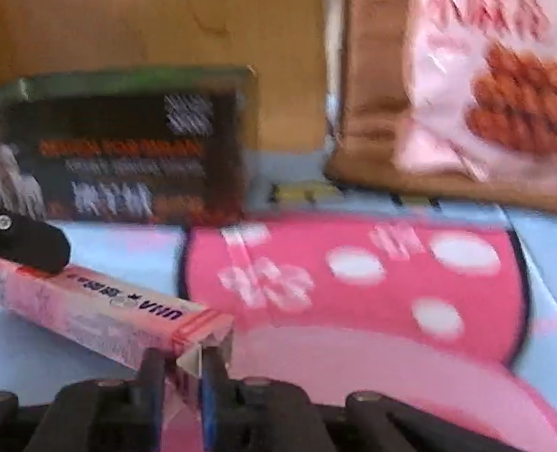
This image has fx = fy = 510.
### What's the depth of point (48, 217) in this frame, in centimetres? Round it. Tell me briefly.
Approximately 29 cm.

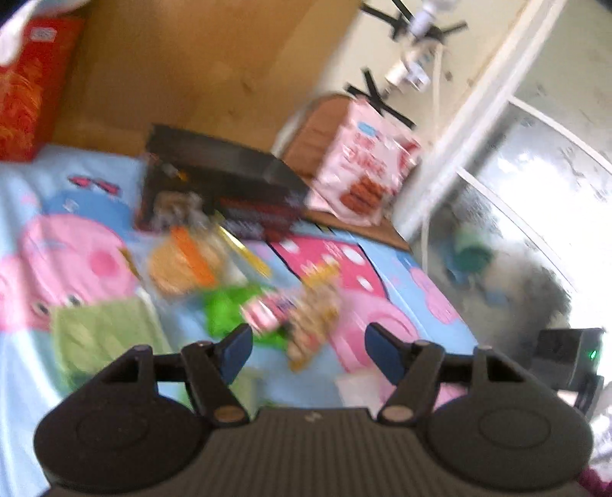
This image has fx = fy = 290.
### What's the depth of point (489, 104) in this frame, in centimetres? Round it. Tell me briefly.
Approximately 56 cm.

